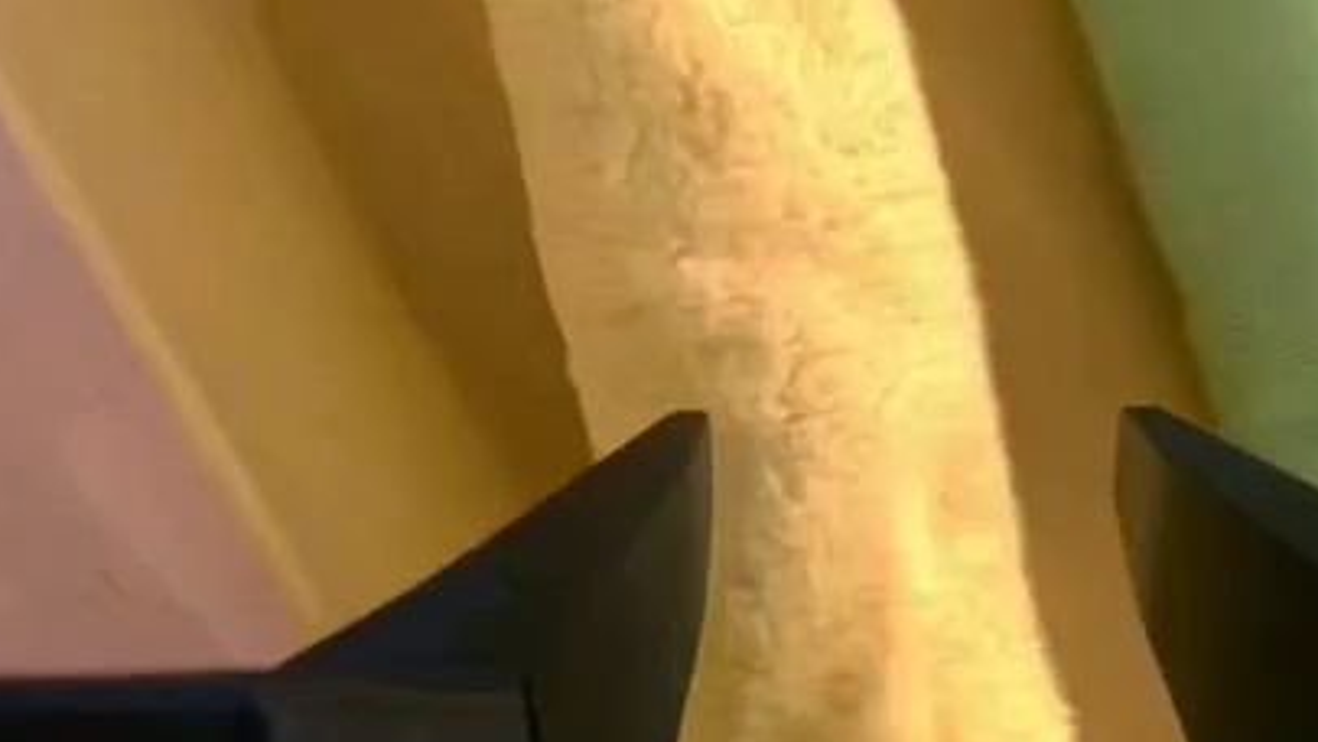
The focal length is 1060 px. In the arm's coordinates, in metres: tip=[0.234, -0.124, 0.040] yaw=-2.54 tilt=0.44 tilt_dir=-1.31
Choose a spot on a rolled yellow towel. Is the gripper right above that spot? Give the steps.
Rolled yellow towel: at (746, 239)
Where the gripper would land: (891, 445)
Gap right in the picture ≈ -0.017 m
Gap up in the picture ≈ 0.024 m
Picture right, in the arm's axes = (cos(yaw), sin(yaw)) = (cos(-2.54), sin(-2.54)) = (-0.824, -0.566)
Picture up, in the arm's axes = (-sin(yaw), cos(yaw)) = (0.566, -0.824)
Move = gap right × picture right + gap up × picture up = -0.017 × (-0.824, -0.566) + 0.024 × (0.566, -0.824) = (0.028, -0.010) m
New position = tip + move = (0.234, -0.124) + (0.028, -0.010) = (0.262, -0.134) m
Distance to move = √(0.028² + (-0.010)²) = 0.030 m
Lined up (within 0.02 m)? 0.030 ≥ 0.02, so no
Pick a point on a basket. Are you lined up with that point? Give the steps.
Basket: at (76, 112)
Where the gripper would land: (891, 445)
Gap right in the picture ≈ -0.100 m
Gap up in the picture ≈ 0.040 m
Picture right, in the arm's axes = (cos(yaw), sin(yaw)) = (cos(-2.54), sin(-2.54)) = (-0.824, -0.566)
Picture up, in the arm's axes = (-sin(yaw), cos(yaw)) = (0.566, -0.824)
Move = gap right × picture right + gap up × picture up = -0.100 × (-0.824, -0.566) + 0.040 × (0.566, -0.824) = (0.105, 0.024) m
New position = tip + move = (0.234, -0.124) + (0.105, 0.024) = (0.339, -0.100) m
Distance to move = √(0.105² + 0.024²) = 0.108 m
Lined up (within 0.02 m)? 0.108 ≥ 0.02, so no
